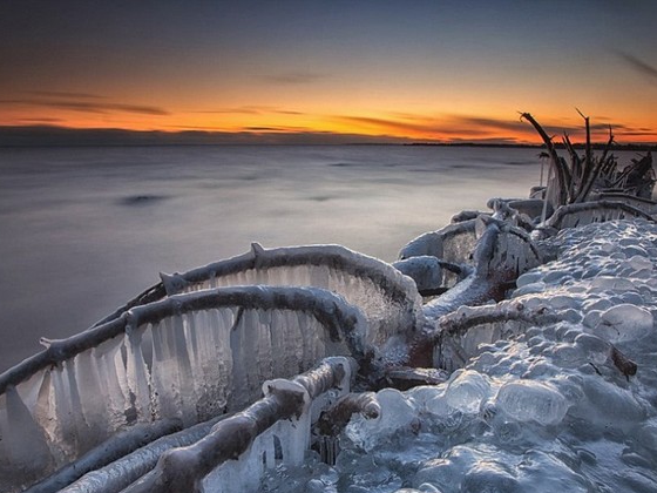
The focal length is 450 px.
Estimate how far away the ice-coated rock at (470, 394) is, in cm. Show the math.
Opposite edges: (444, 391), (490, 391)
Real size ≈ 23.9 cm
Apparent size = 490 − 444 = 46 px
Depth = focal length × real size ÷ apparent size = 450 × 23.9 ÷ 46 = 233.8 cm
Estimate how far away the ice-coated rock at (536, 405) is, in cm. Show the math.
Opposite edges: (496, 395), (568, 408)
Real size ≈ 36.4 cm
Apparent size = √((568 − 496)² + (408 − 395)²) = 73 px
Depth = focal length × real size ÷ apparent size = 450 × 36.4 ÷ 73 = 224.4 cm
